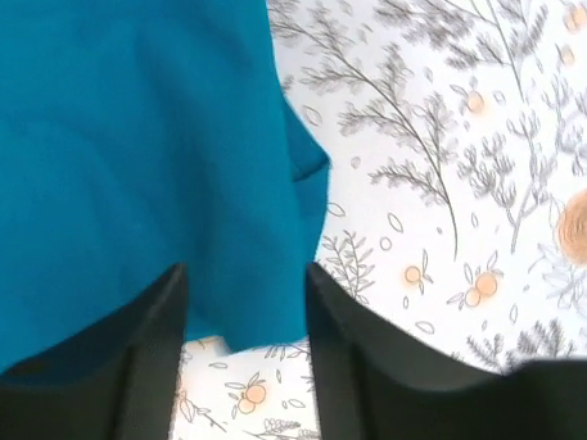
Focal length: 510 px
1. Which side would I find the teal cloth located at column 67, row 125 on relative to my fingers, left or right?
left
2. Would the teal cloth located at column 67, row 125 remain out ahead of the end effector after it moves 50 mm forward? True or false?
true
